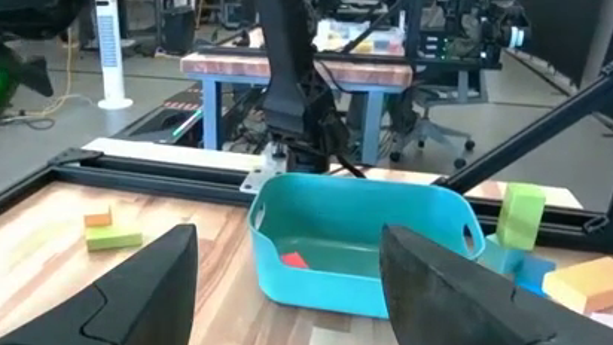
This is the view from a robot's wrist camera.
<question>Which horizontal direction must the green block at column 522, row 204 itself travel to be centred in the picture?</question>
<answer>Left</answer>
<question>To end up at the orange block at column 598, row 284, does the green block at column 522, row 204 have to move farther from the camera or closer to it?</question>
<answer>Closer</answer>
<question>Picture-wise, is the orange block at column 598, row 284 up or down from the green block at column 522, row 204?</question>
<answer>Down</answer>
